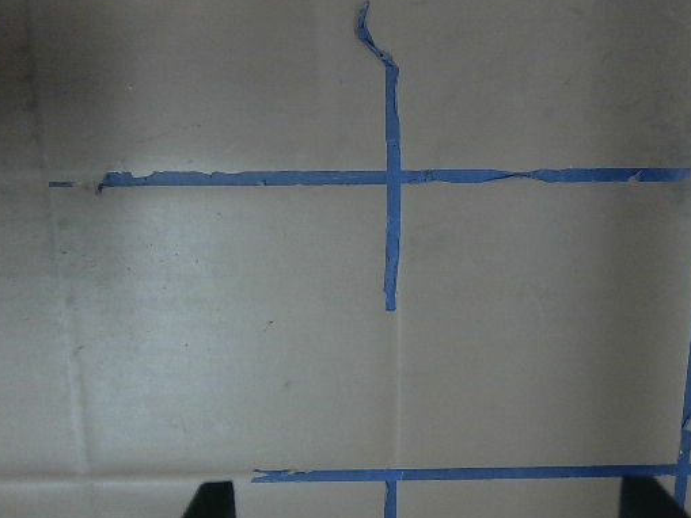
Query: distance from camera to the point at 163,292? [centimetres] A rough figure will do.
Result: 48 cm
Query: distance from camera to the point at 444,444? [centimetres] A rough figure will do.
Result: 50 cm
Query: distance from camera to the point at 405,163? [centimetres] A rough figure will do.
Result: 46 cm
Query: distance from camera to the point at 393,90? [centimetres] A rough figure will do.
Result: 45 cm
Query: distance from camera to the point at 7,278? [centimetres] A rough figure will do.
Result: 48 cm
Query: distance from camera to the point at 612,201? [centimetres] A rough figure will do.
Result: 46 cm
